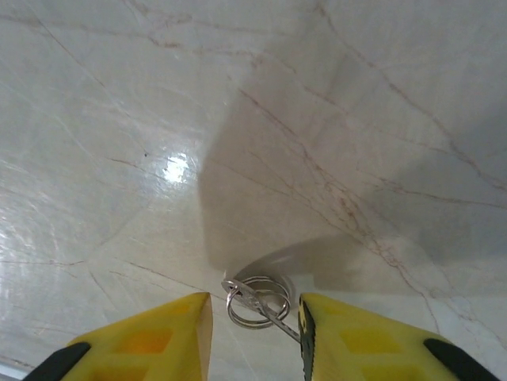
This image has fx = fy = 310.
How far in the gripper's pointing direction does the key near (249, 294) lie beyond the fingertips? I need it in inches. Leave out the unit.
0.4
